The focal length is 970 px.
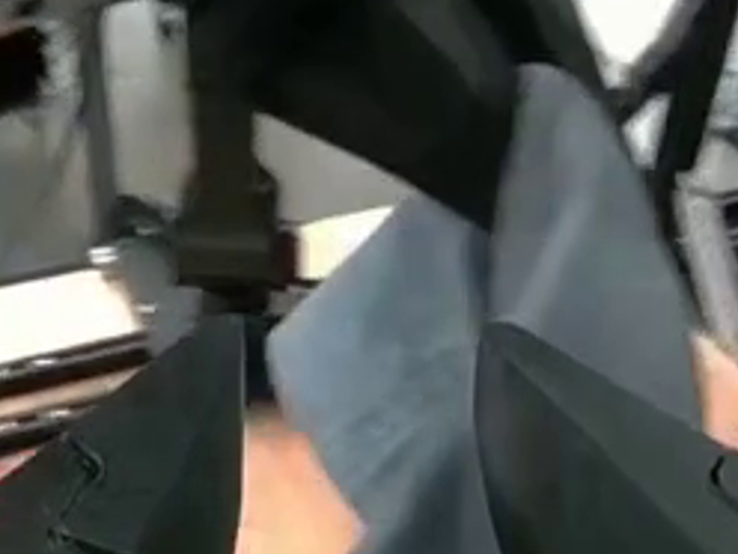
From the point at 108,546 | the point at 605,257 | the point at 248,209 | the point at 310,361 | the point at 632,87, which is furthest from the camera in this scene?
the point at 632,87

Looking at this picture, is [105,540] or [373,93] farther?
[373,93]

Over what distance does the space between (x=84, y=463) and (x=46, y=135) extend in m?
2.612

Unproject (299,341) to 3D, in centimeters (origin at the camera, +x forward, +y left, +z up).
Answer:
(18.9, 1.4, -1.2)

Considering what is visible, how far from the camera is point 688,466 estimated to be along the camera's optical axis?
75mm

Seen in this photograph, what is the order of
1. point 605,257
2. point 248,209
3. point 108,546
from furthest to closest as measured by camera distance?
point 248,209 → point 605,257 → point 108,546

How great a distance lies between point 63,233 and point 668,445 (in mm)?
2223

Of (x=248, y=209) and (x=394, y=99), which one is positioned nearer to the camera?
(x=394, y=99)

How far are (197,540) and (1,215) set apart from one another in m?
2.307

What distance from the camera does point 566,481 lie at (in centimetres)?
8.4

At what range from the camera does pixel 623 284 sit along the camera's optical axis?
148mm

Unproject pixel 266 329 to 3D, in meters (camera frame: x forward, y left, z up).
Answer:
(0.700, 0.076, -0.037)

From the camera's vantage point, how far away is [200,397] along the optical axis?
84 mm

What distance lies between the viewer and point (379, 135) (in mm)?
174

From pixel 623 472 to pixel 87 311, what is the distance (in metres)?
0.727

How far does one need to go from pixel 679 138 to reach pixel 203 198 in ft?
1.247

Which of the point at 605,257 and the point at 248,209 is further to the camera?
the point at 248,209

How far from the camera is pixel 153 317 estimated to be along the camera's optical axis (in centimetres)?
73.2

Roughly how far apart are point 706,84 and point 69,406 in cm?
52.2

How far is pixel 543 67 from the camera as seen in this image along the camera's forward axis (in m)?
0.161

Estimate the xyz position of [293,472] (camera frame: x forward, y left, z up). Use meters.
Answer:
(0.658, 0.053, -0.130)

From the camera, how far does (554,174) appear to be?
6.05 inches

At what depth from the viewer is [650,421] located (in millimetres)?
83
